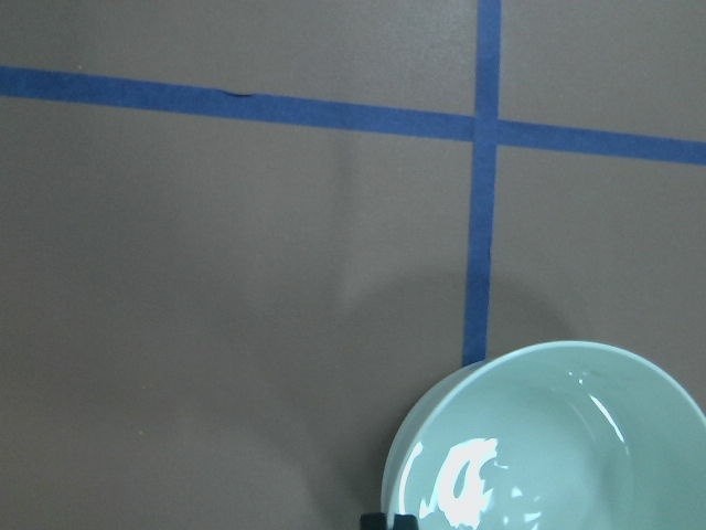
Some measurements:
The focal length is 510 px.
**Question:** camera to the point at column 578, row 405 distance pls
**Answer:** Depth: 20.4 centimetres.

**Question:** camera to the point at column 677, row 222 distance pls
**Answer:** Depth: 21.6 centimetres.

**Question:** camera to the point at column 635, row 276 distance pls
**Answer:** Depth: 21.3 centimetres.

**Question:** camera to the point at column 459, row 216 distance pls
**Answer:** Depth: 20.0 centimetres.

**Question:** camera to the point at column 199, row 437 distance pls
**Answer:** Depth: 18.5 centimetres.

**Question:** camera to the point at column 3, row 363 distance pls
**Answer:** Depth: 17.3 centimetres.

